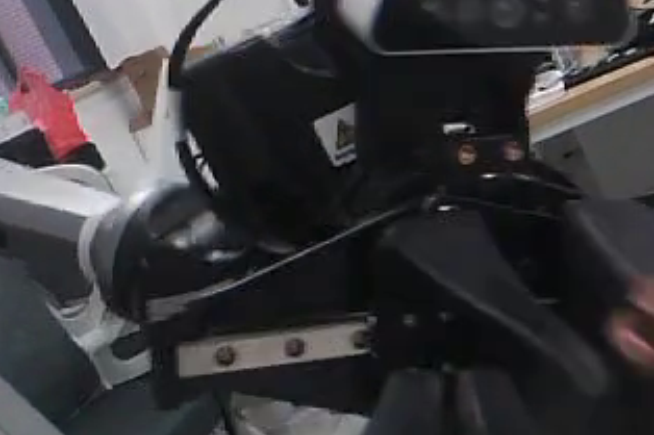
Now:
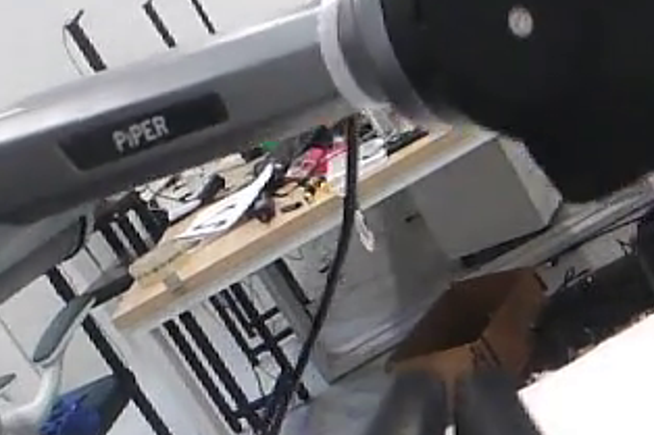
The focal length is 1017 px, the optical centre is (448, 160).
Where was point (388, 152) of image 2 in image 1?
[566, 86]
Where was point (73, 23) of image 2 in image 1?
out of view
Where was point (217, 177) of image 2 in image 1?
hidden
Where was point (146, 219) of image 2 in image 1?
hidden
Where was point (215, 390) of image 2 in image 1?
hidden
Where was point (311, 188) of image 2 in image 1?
hidden
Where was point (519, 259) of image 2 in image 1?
out of view
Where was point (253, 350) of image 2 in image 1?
hidden
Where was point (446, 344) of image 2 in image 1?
hidden
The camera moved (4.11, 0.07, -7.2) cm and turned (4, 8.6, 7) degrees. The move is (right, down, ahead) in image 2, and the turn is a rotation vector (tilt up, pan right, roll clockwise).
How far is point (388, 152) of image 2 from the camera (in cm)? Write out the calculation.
Same point in image 1: (566, 86)
Lens distortion: small
With the camera's turn undone = (566, 86) rotated by (-4, -8.6, -7) degrees = (408, 153)
Parallax in x = 408 - 388 = 20 px
Pixels from centre = 408 - 448 = -40 px
Depth = (focal length * move right - pixels from centre * move ahead) / parallax = (1017 * 4.11 - (-40) * (-7.2)) / 20 = (4179.87 - 288) / 20 = 3891.87 / 20 = 194.6 cm
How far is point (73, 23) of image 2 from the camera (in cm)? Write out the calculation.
Same point in image 1: out of view, so can't triangulate
Depth ≈ 274.9 cm
